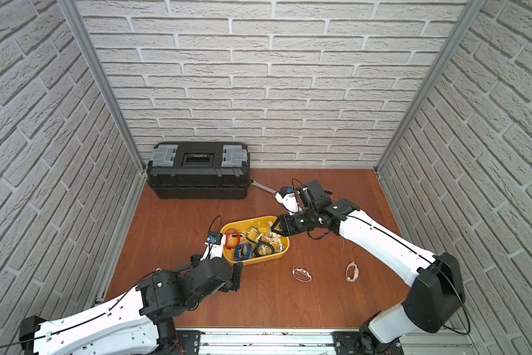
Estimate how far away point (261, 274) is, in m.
0.901
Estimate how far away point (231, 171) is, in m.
0.981
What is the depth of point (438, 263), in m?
0.458
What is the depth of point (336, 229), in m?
0.591
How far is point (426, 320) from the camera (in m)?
0.451
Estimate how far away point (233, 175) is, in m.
0.976
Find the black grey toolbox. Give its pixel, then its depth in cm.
(203, 170), 97.8 cm
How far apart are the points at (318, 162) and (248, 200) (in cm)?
42.4
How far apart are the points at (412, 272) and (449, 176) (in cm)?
56.6
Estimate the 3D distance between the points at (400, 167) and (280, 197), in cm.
68.2
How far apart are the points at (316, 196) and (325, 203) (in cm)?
3.0
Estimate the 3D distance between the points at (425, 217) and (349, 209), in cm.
56.8
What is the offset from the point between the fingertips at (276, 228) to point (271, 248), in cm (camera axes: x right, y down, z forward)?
-1.0, 8.0, 7.3
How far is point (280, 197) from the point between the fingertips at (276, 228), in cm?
11.6
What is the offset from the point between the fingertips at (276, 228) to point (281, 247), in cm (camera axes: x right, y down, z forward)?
2.9, 8.2, 8.9
